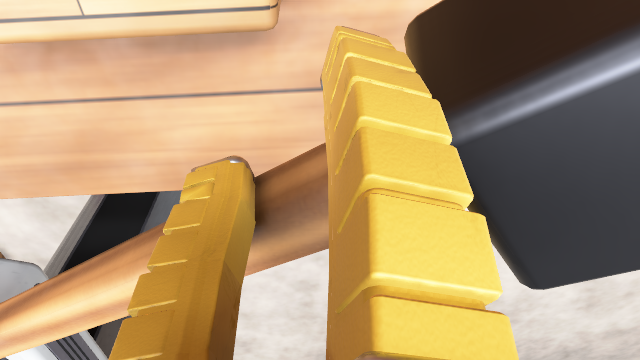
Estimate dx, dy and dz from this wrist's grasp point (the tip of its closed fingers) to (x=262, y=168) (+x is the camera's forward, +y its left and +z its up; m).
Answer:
(0.230, 0.054, 0.004)

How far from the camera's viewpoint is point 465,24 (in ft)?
0.284

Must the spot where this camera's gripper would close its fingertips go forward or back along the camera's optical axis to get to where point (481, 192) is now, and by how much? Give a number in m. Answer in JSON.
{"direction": "back", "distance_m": 0.057}

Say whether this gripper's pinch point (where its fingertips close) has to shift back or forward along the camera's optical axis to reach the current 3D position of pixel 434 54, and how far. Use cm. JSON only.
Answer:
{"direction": "back", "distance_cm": 5.4}

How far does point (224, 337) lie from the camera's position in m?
0.096

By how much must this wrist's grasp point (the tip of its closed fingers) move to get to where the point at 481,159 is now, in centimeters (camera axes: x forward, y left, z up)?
(-6.4, -3.1, -0.3)

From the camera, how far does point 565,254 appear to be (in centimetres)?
9.8

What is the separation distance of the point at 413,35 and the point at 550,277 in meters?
0.074

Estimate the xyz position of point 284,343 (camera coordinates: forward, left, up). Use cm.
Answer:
(217.7, 19.6, -90.1)

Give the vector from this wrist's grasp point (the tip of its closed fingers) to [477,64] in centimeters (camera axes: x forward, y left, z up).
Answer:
(-6.5, -3.0, 1.5)

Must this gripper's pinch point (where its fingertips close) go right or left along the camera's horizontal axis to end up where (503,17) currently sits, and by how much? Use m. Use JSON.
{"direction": "right", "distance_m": 0.037}

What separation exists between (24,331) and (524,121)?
0.912 ft

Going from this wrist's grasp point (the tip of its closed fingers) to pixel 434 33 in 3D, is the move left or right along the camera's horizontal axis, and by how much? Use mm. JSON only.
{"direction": "right", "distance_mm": 27}

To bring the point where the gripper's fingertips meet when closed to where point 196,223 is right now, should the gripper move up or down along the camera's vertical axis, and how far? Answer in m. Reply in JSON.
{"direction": "down", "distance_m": 0.020}

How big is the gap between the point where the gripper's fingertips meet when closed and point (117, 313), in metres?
0.138

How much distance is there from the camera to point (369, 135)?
2.36 inches

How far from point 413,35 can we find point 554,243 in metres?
0.061

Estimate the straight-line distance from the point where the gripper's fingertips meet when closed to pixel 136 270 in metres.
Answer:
0.096

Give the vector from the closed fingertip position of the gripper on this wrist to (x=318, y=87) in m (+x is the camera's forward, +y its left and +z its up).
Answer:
(0.181, 0.001, 0.068)

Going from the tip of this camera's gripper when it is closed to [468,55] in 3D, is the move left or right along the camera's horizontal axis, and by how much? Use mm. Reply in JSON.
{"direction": "right", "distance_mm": 30}
